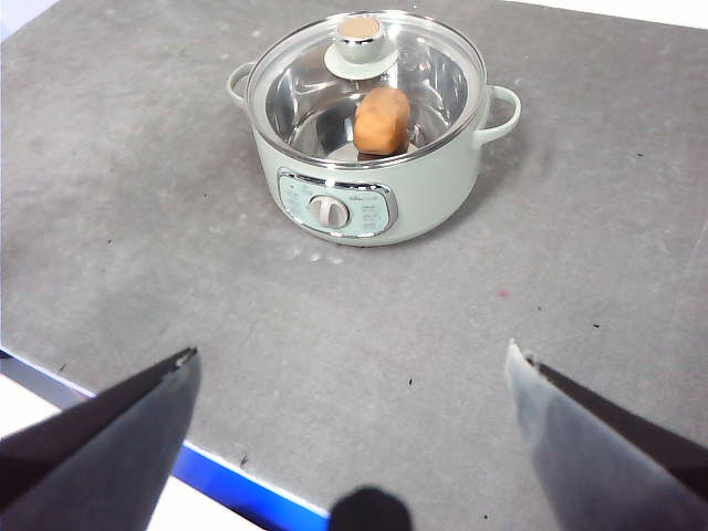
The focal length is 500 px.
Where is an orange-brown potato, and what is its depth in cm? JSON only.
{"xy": [382, 116], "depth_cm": 52.0}
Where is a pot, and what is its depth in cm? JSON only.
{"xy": [352, 198], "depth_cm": 45.4}
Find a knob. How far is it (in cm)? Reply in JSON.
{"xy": [328, 209], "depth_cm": 46.3}
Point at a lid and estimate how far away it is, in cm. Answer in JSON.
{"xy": [308, 83], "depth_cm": 56.2}
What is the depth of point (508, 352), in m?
0.466
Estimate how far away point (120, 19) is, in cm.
86.5
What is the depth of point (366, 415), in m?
0.445
